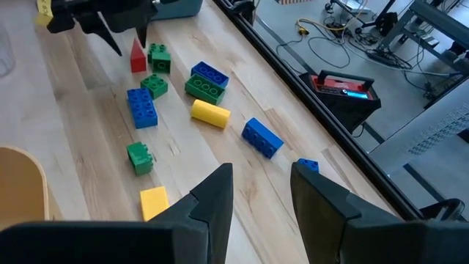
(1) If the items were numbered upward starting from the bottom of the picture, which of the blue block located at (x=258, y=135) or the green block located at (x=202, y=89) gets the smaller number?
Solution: the blue block
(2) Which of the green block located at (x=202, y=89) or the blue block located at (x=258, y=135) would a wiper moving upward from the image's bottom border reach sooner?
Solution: the blue block
